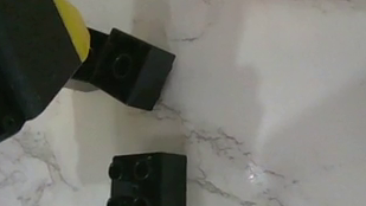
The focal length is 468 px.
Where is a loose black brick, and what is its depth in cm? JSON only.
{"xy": [147, 188], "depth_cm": 20.9}
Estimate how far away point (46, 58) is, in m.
0.201
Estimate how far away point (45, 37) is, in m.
0.203
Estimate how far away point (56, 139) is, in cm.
27.9
